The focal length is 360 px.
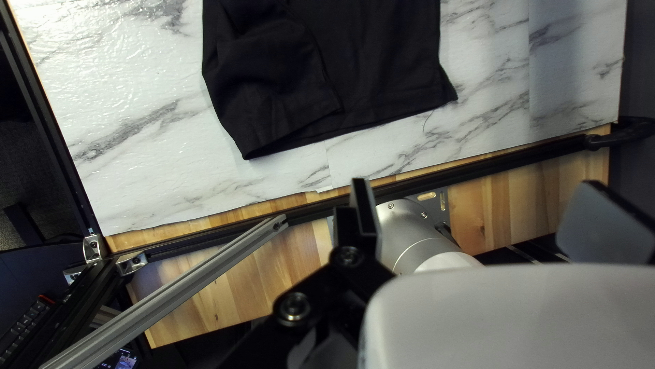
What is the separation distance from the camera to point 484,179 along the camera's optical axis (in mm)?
551

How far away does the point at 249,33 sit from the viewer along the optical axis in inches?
16.64

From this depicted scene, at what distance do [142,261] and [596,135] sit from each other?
0.670 metres

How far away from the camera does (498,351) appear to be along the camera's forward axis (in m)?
0.063

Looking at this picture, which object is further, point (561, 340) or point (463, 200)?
point (463, 200)

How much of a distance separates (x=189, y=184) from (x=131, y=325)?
0.192 m

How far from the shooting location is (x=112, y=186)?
1.472ft

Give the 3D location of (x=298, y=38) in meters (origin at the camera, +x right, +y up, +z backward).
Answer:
(-0.023, 0.180, -0.437)

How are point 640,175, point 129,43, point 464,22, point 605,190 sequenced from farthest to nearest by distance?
point 640,175 → point 464,22 → point 129,43 → point 605,190

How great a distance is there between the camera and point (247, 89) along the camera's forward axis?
0.444 m

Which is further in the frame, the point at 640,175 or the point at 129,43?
the point at 640,175

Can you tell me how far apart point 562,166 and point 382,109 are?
1.063ft

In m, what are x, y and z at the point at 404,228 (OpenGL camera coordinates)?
(0.108, -0.052, -0.447)

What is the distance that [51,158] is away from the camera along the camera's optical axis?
0.433 m

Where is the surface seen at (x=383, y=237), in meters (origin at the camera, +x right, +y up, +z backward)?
(0.085, -0.065, -0.464)

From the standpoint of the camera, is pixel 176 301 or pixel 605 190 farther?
pixel 176 301

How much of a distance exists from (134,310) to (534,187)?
0.580m

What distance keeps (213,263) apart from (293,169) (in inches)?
6.43

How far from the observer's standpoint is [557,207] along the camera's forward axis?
59.2cm

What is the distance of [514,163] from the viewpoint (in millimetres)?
534

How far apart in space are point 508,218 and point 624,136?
20.1 cm

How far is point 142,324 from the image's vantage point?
0.328 m

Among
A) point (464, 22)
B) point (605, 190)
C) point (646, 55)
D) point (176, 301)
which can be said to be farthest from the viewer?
point (646, 55)
